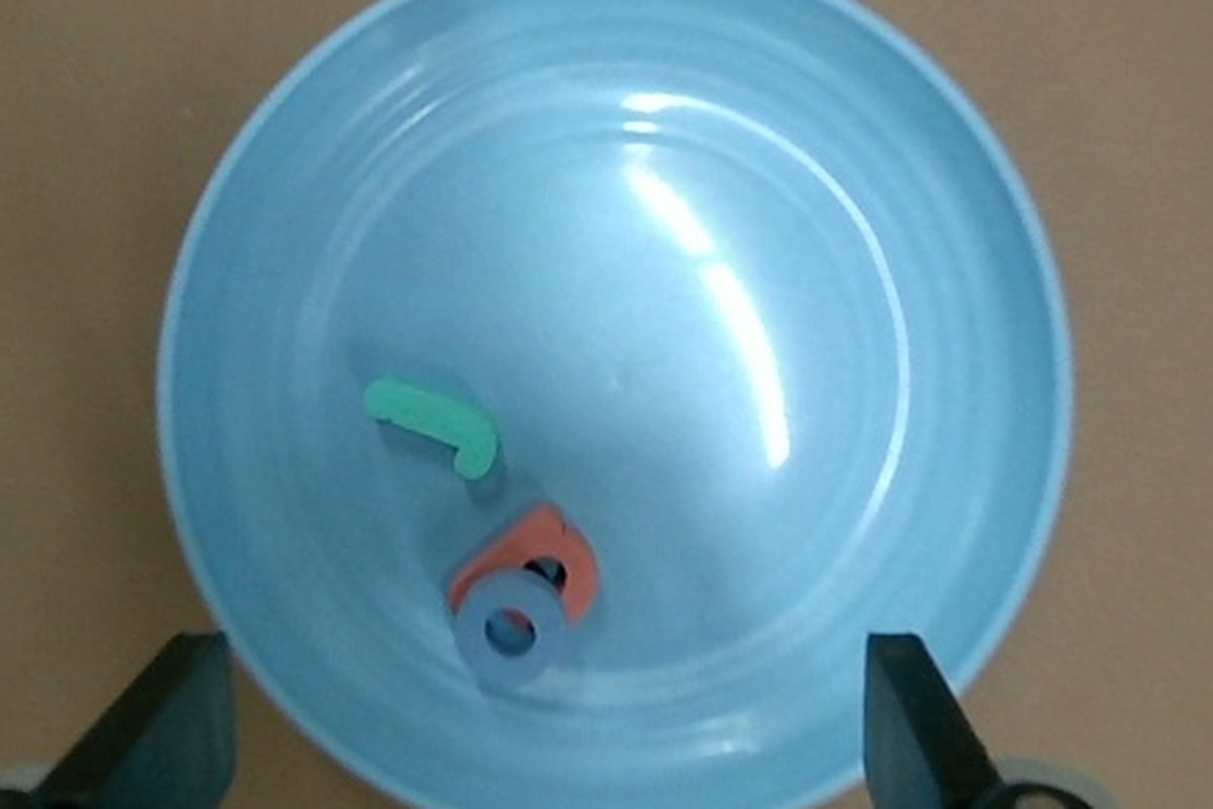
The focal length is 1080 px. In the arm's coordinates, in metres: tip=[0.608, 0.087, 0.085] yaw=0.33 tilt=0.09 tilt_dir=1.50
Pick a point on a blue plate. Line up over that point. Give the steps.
Blue plate: pixel (630, 192)
Spot straight below the gripper: (562, 512)
Offset right in the picture: about 0.018 m
Offset up in the picture: about 0.075 m
Picture right, in the arm's axes = (cos(yaw), sin(yaw)) = (cos(0.33), sin(0.33)) = (0.946, 0.324)
Picture up, in the arm's axes = (-sin(yaw), cos(yaw)) = (-0.324, 0.946)
Move = offset right * picture right + offset up * picture up = 0.018 * (0.946, 0.324) + 0.075 * (-0.324, 0.946) = (-0.007, 0.077) m
Goal = tip + move = (0.608, 0.087) + (-0.007, 0.077) = (0.601, 0.164) m
Distance to move = sqrt((-0.007)^2 + 0.077^2) = 0.077 m
Lined up before the move (within 0.02 m)? 0.077 >= 0.02, so no
